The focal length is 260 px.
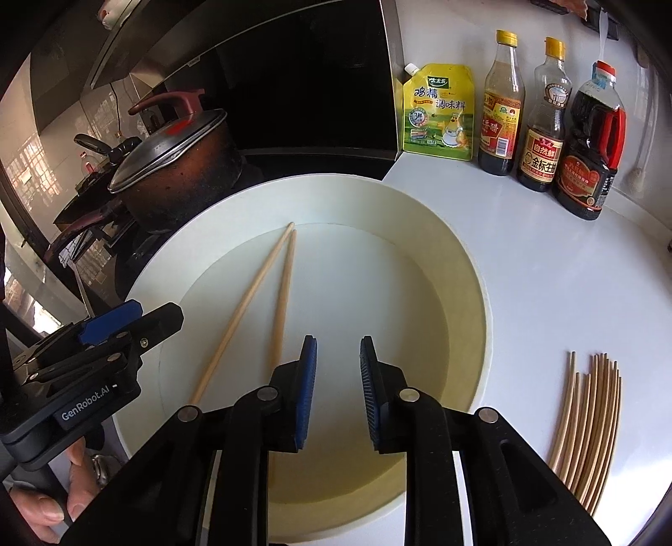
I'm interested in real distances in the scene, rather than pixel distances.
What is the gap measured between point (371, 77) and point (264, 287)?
348 millimetres

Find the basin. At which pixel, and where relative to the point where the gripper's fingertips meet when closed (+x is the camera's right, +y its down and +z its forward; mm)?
(471, 271), offset (81, -46, 14)

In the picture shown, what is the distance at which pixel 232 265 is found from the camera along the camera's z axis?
0.261m

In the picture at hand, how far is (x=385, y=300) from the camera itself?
0.207m

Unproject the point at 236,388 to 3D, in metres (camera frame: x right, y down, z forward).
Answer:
(-0.078, 0.079, 0.179)

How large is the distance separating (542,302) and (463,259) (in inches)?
5.42

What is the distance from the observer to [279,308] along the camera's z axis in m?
0.214

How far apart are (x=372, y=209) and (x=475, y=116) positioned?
0.301 m

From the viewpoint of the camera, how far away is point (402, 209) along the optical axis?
0.205 meters

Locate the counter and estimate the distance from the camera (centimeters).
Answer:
(546,269), 22.0 centimeters

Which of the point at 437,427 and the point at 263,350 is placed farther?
the point at 263,350

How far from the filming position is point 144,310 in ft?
0.653

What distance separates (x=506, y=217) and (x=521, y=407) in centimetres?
23.5

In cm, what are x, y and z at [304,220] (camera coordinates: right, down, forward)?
(-3.6, -7.2, 27.3)

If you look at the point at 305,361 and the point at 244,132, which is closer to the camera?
the point at 305,361

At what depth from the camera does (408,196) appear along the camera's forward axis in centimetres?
19.1

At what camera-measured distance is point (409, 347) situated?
0.179m

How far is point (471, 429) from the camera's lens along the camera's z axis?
0.213 ft

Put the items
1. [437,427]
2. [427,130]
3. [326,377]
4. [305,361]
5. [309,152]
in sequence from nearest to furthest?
[437,427] < [305,361] < [326,377] < [427,130] < [309,152]
